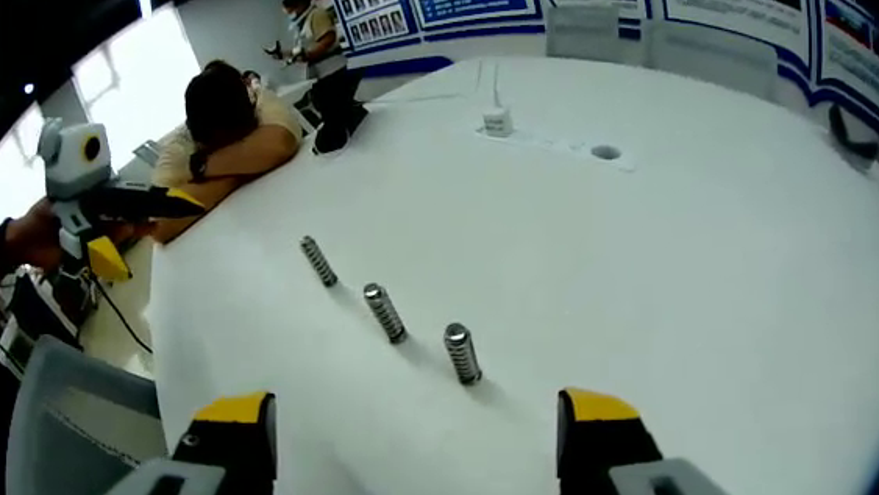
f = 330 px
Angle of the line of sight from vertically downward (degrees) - 50°
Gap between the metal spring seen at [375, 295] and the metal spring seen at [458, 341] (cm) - 5.8 cm
